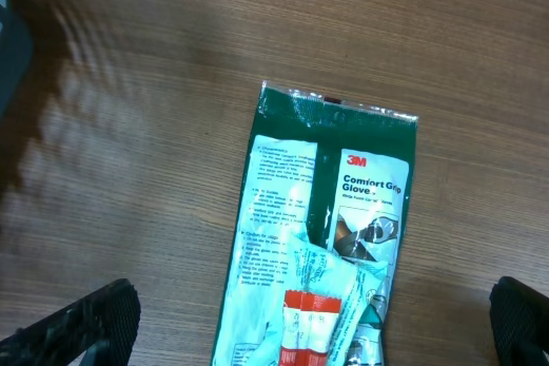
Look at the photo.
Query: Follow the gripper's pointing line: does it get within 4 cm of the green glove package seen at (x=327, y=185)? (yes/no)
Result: No.
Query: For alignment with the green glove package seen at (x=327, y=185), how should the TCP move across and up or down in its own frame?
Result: The gripper should go 0.7 cm to the right and 5.3 cm down.
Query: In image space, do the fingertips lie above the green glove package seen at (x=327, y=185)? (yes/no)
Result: No.
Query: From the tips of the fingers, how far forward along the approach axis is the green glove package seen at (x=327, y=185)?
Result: The green glove package seen at (x=327, y=185): 16.9 cm.
